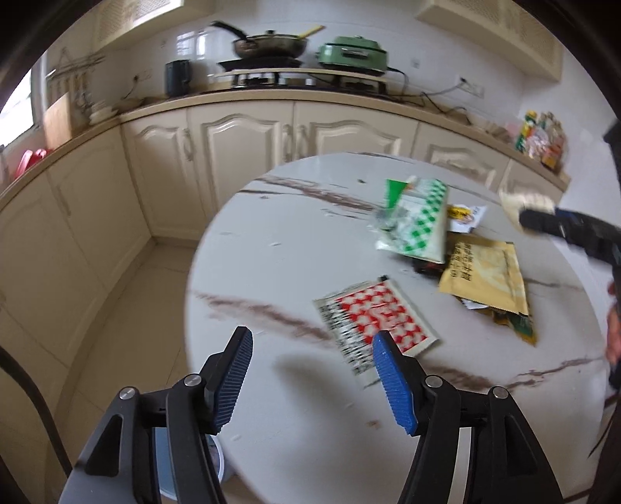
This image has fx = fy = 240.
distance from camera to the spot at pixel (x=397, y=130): 64 cm
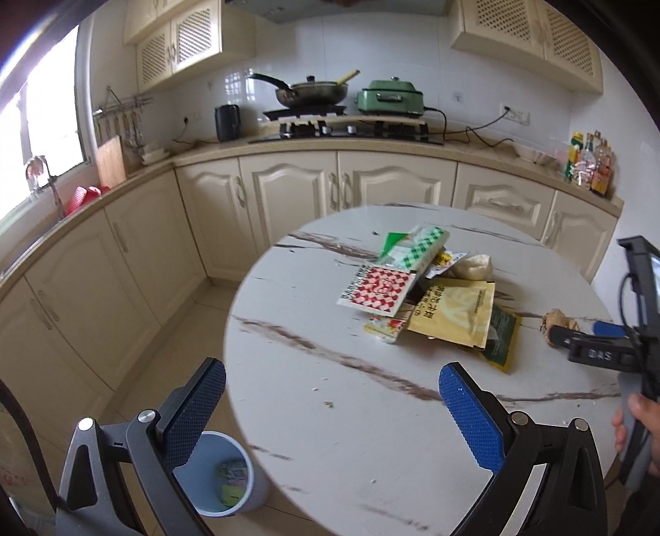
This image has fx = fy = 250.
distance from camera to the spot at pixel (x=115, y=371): 74 cm
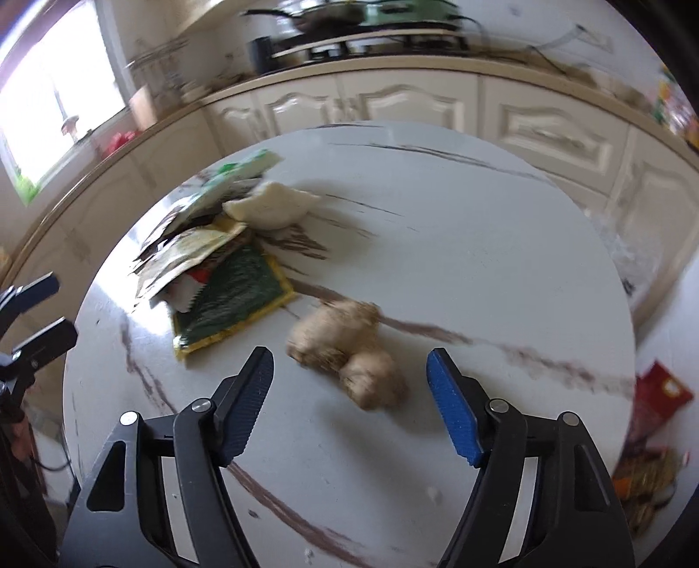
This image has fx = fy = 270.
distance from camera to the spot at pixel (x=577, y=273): 13 cm
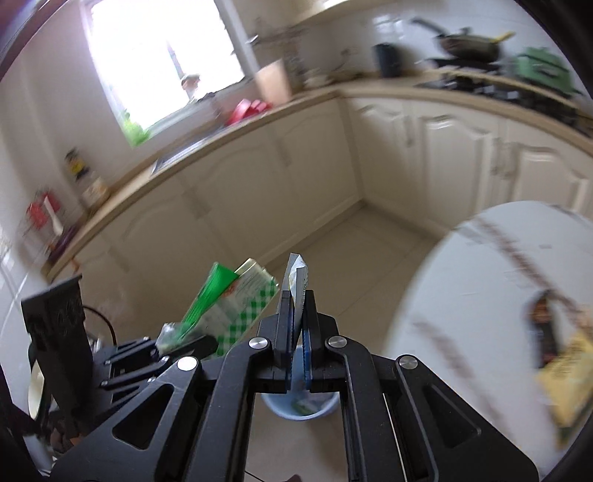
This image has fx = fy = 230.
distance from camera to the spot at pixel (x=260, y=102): 99 cm
